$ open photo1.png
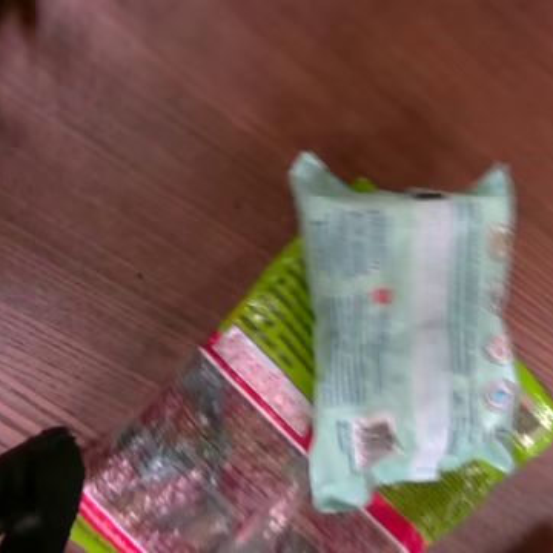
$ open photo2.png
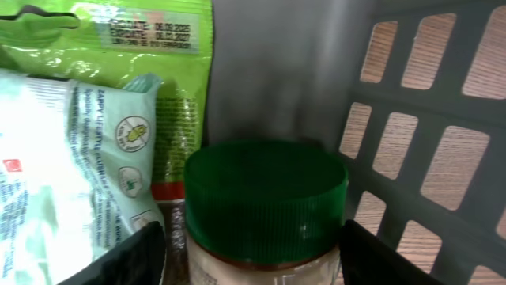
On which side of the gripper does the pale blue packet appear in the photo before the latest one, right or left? right
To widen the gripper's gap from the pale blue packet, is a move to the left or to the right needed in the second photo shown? right
